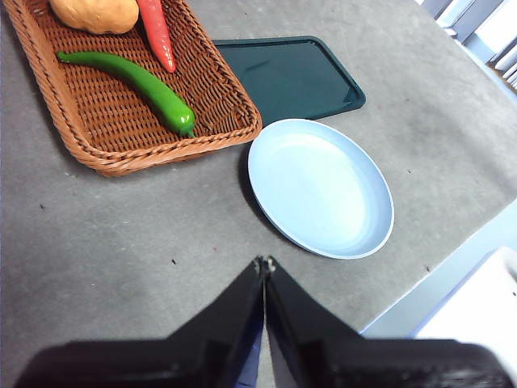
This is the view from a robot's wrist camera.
Move the jaws to point at the yellow-orange fruit near column 95, row 12: how far each way?
Answer:
left by 184mm; up by 117mm
In gripper terms, how much left/right and up/down until the tool tip points at the pepper near column 138, row 78?
Answer:
left by 134mm; up by 50mm
Is it a move to the right to line the TCP up with the empty blue plate near column 319, row 186? Reply YES or NO.
Answer:
YES
How far must I translate sideways so my jaws align with the red-orange fruit near column 157, row 33?
Answer:
left by 127mm
how much further forward from the jaw tips to the red-orange fruit near column 157, row 33
Answer:
approx. 363mm
